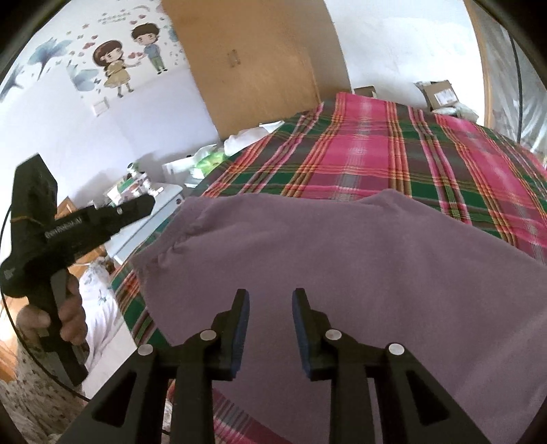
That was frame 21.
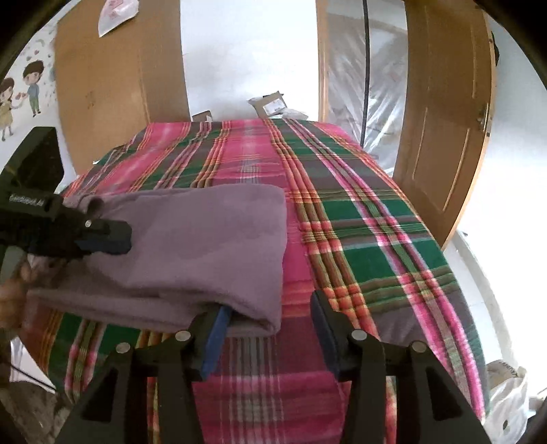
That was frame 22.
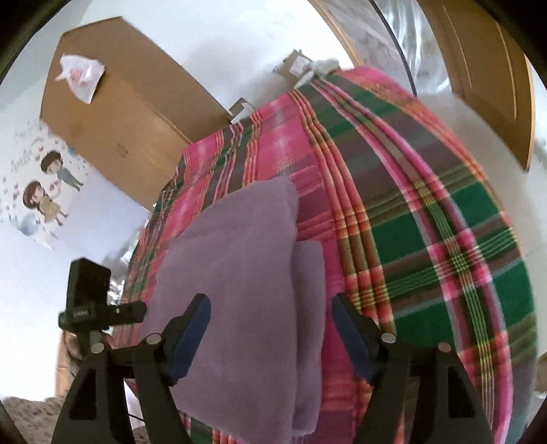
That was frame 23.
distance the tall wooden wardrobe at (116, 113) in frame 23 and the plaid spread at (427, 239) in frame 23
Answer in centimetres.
137.9
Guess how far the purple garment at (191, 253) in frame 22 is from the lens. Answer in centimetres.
14.4
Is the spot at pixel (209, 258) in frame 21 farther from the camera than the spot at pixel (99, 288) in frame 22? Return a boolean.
True
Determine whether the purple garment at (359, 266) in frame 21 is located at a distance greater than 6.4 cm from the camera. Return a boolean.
True
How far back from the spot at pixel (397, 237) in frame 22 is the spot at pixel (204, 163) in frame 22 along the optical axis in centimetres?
16.6
